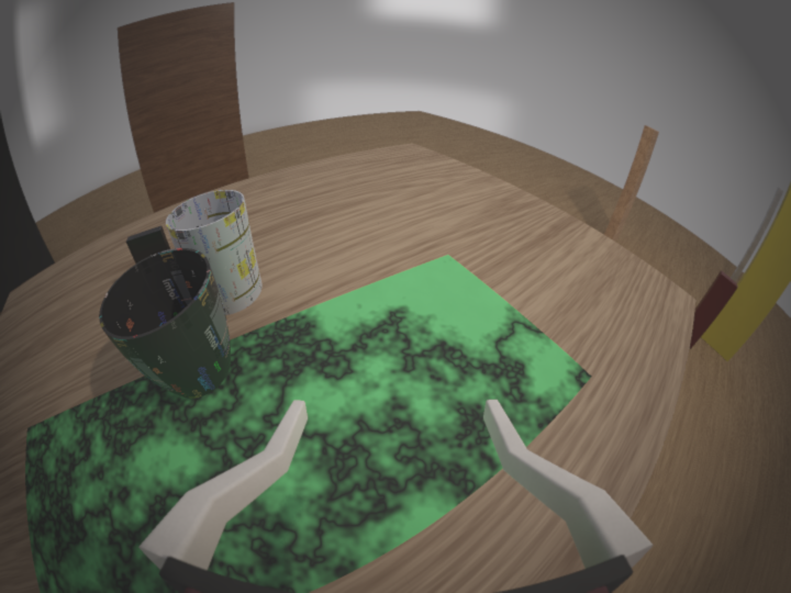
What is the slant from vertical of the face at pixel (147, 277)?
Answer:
2 deg
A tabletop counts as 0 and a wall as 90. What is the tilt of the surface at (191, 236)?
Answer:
90 deg
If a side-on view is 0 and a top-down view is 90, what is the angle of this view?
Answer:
43 deg
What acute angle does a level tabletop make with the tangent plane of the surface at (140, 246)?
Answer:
90 deg
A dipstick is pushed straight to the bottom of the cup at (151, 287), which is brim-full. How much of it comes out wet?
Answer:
8.9 cm
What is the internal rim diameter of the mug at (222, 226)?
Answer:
7.4 cm
